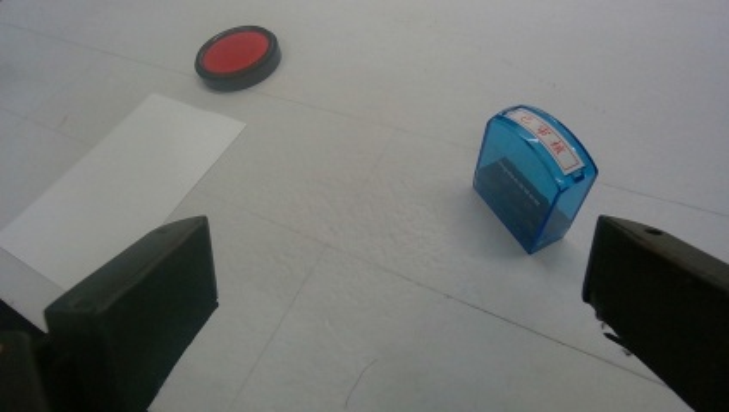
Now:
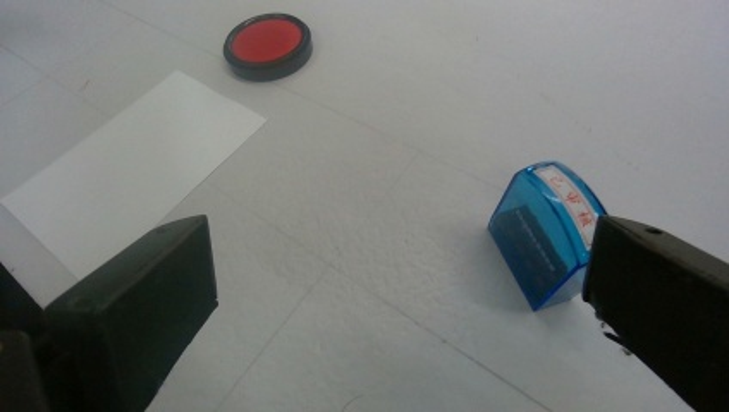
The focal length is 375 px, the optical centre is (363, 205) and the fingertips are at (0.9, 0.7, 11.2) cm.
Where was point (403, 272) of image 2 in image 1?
[398, 240]
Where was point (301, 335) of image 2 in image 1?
[309, 314]
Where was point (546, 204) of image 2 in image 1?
[521, 143]
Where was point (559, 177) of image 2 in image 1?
[528, 116]
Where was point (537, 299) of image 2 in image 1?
[530, 242]
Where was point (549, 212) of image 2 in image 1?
[525, 149]
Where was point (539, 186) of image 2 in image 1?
[512, 127]
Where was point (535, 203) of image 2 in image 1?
[512, 148]
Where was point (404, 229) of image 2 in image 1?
[394, 200]
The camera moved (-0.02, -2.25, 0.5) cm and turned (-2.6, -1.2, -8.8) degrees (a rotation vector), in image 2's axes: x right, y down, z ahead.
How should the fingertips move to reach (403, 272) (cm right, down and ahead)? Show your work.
Match in image 1: (398, 240)
Lens distortion: small
Corrected for the turn = (398, 240) rotated by (2.6, 1.2, 8.8) degrees = (401, 229)
Parallax in y = 229 - 272 = -43 px
Pixels from centre = 229 - 205 = 24 px
Depth = (focal length · move down - pixels from centre · move ahead) / parallax = (375 · (-2.25) - 24 · 0.5) / (-43) = (-843.75 - 12) / (-43) = -855.75 / (-43) = 19.9 cm
Right of the camera = (x - centre x) · depth / focal length = (403 - 363) · 19.9 / 375 = 2.1 cm
Down from the camera = (y - centre y) · depth / focal length = (272 - 205) · 19.9 / 375 = 3.6 cm
From the fingertips = (right, down, depth) - fingertips = (2.1, 3.6, 19.9) - (0.9, 0.7, 11.2) = (1.2, 2.9, 8.7) cm
If I closed now, would that point be between the fingertips? no
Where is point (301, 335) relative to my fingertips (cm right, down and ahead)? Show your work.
Match in image 1: (309, 314)
Lens distortion: small
Corrected for the turn = (309, 314) rotated by (2.6, 1.2, 8.8) degrees = (303, 287)
Parallax in y = 287 - 335 = -48 px
Pixels from centre = 287 - 205 = 82 px
Depth = (focal length · move down - pixels from centre · move ahead) / parallax = (375 · (-2.25) - 82 · 0.5) / (-48) = (-843.75 - 41) / (-48) = -884.75 / (-48) = 18.4 cm
Right of the camera = (x - centre x) · depth / focal length = (301 - 363) · 18.4 / 375 = -3.0 cm
Down from the camera = (y - centre y) · depth / focal length = (335 - 205) · 18.4 / 375 = 6.4 cm
From the fingertips = (right, down, depth) - fingertips = (-3.0, 6.4, 18.4) - (0.9, 0.7, 11.2) = (-3.9, 5.7, 7.2) cm
If I closed now, would that point be between the fingertips? no
